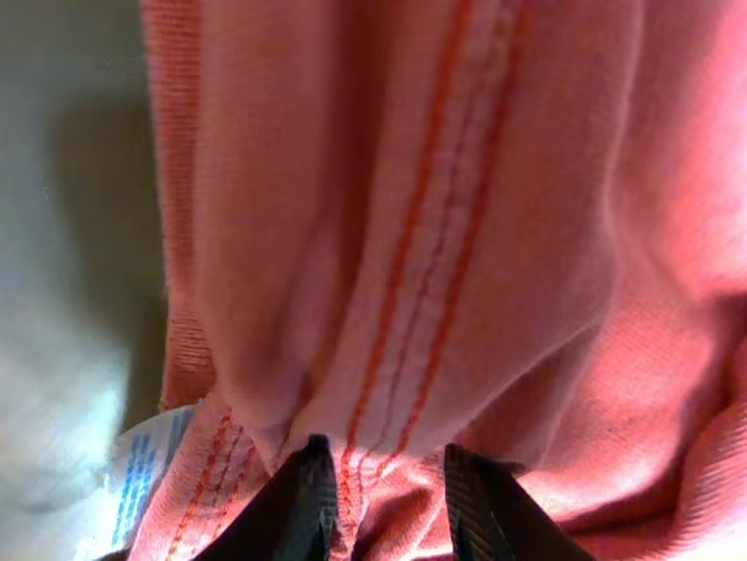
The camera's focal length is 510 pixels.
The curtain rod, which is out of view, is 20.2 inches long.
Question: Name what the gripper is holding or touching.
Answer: A fold of reddish-pink fabric

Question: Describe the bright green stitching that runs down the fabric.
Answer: The stitching running down the fabric is red, not bright green.

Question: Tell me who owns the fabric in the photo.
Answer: The photo can't show who owns the fabric.

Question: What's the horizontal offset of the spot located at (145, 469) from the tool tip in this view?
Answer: left by 0.043 m

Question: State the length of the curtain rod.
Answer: 20.2 inches

